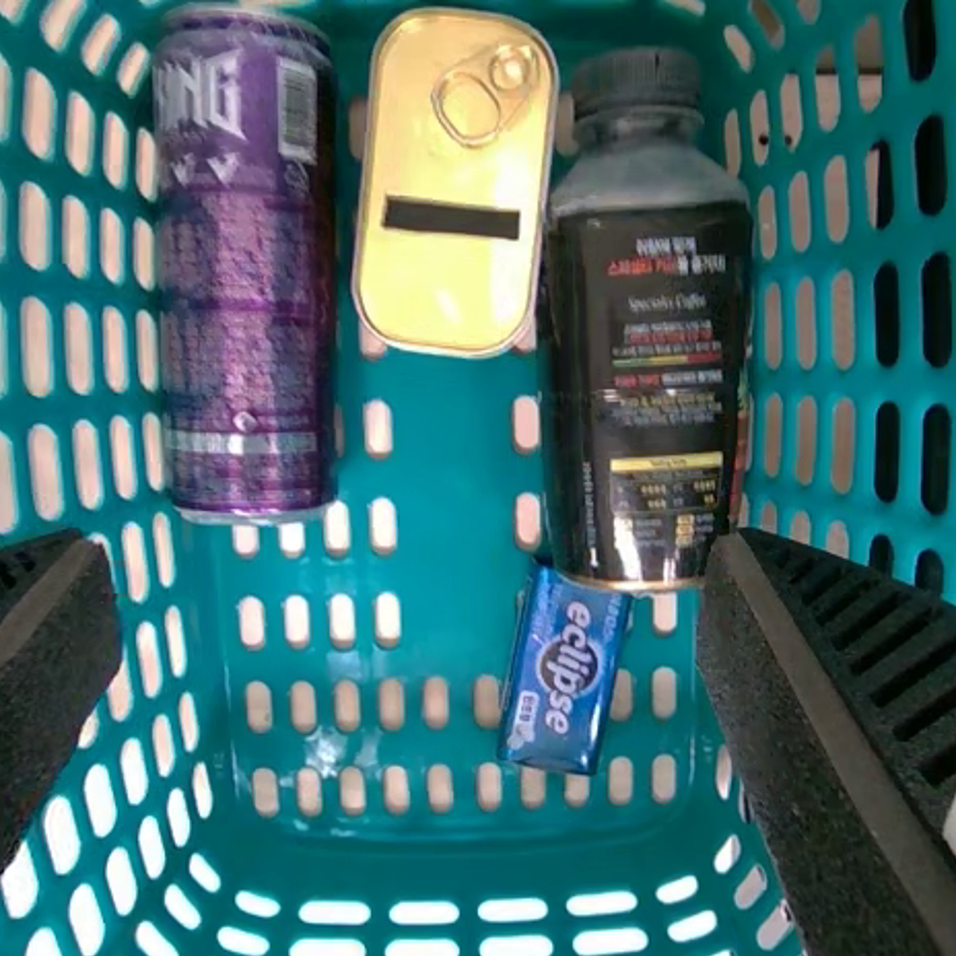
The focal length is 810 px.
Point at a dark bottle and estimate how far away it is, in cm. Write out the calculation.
Pixel: (647, 369)
Edges: (637, 592), (654, 50)
Size in the image = sqrt((654 - 637)^2 + (592 - 50)^2) = 542 px
True size ≈ 16.5 cm
Depth = focal length * true size / size in the image = 810 * 16.5 / 542 = 24.7 cm
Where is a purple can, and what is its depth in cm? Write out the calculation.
Pixel: (246, 268)
Edges: (159, 262), (332, 262)
Size in the image = 332 - 159 = 173 px
True size ≈ 5.4 cm
Depth = focal length * true size / size in the image = 810 * 5.4 / 173 = 25.3 cm
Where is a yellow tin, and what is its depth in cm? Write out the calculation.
Pixel: (456, 188)
Edges: (361, 174), (546, 191)
Size in the image = sqrt((546 - 361)^2 + (191 - 174)^2) = 186 px
True size ≈ 5.7 cm
Depth = focal length * true size / size in the image = 810 * 5.7 / 186 = 24.8 cm
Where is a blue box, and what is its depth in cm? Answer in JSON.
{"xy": [565, 670], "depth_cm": 29.7}
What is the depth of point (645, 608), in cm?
31.9
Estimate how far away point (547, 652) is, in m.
0.296
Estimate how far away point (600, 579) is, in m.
0.257
